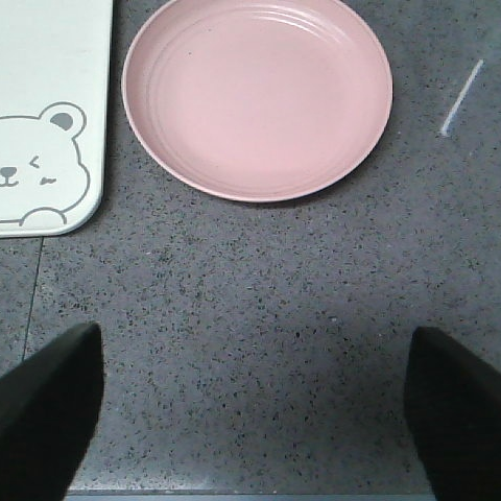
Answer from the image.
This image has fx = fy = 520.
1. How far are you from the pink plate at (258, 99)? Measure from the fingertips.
12.2 inches
